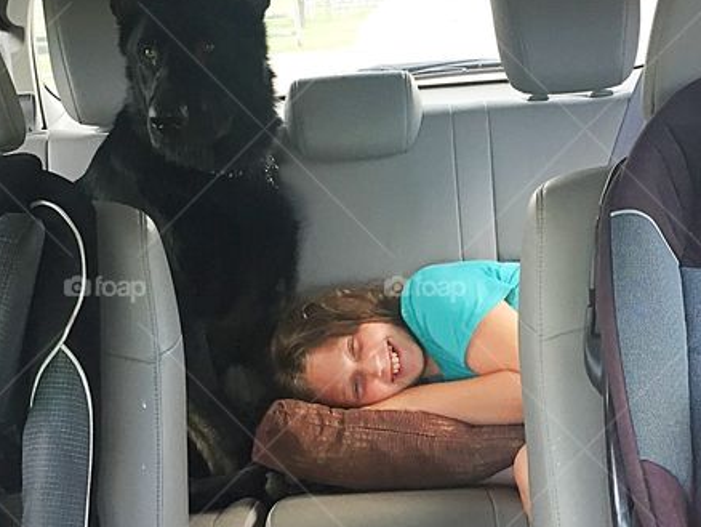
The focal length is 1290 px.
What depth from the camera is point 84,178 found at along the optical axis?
2939mm

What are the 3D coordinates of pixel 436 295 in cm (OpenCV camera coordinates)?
(18, 7, 276)

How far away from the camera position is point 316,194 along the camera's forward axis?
3076 millimetres

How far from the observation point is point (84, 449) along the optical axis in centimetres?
167

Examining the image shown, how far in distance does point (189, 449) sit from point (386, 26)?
1.34m

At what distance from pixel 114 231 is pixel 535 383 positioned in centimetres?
64

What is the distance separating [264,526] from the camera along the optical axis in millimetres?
2497

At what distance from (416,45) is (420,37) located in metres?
0.03

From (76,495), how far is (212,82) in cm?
142

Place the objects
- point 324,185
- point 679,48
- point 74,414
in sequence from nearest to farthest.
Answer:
1. point 74,414
2. point 679,48
3. point 324,185

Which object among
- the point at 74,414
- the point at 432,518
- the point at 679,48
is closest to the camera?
the point at 74,414

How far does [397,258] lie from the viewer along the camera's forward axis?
3085 millimetres

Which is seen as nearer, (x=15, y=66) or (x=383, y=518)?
(x=383, y=518)

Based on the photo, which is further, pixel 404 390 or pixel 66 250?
pixel 404 390

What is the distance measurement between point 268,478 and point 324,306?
414 millimetres

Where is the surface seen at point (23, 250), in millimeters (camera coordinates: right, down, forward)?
(-435, -15, 1746)

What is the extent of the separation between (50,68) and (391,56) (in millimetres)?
891

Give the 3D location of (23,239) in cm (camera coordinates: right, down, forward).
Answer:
(-44, -3, 176)

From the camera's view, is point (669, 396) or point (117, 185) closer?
point (669, 396)

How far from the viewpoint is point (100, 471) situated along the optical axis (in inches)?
68.8

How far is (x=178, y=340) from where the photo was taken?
6.03 feet

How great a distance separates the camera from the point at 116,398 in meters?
1.77

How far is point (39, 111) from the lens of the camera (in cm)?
352
